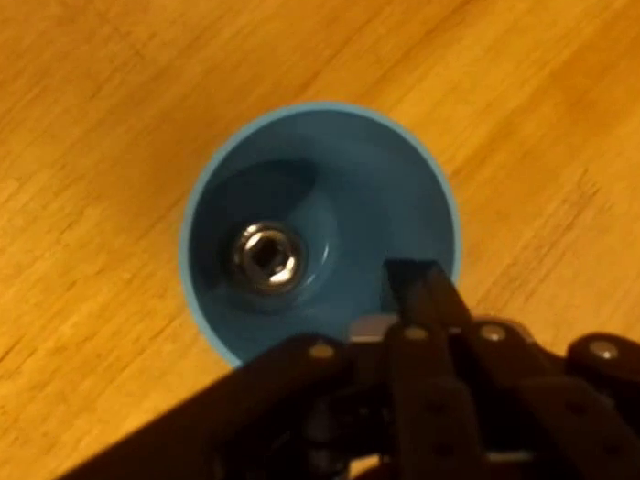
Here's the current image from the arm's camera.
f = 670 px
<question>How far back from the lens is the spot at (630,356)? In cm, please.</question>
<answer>12.0 cm</answer>
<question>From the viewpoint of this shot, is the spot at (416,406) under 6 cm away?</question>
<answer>No</answer>
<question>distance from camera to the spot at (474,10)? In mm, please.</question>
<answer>276 mm</answer>
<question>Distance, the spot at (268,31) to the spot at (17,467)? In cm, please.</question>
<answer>18.3 cm</answer>
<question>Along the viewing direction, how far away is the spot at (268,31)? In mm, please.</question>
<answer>253 mm</answer>
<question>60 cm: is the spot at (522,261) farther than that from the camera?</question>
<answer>No</answer>
